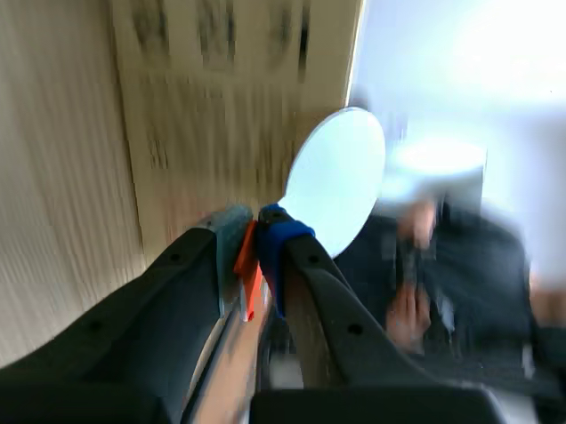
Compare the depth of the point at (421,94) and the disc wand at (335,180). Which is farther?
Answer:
The point at (421,94), I'd say.
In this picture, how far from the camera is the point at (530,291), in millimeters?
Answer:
It's about 996 mm away.
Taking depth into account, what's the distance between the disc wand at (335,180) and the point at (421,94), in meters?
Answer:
approx 2.504 m
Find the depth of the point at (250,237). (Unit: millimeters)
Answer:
It's 110 mm away.
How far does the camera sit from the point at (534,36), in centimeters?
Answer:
I'd estimate 157.0 cm.
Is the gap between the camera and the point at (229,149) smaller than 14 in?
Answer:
yes
